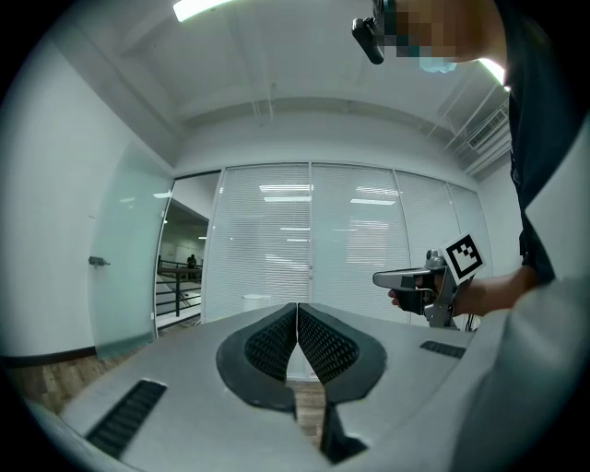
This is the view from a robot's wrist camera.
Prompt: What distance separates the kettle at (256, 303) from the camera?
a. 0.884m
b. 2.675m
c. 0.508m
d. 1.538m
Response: a

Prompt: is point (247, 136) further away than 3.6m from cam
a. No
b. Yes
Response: a

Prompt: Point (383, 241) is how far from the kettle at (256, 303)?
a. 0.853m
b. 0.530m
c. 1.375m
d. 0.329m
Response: c

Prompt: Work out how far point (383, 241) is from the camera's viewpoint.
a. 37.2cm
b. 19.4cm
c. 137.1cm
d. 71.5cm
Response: c

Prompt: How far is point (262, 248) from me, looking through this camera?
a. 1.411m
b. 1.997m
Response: a

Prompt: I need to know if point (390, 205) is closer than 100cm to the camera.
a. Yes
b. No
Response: b

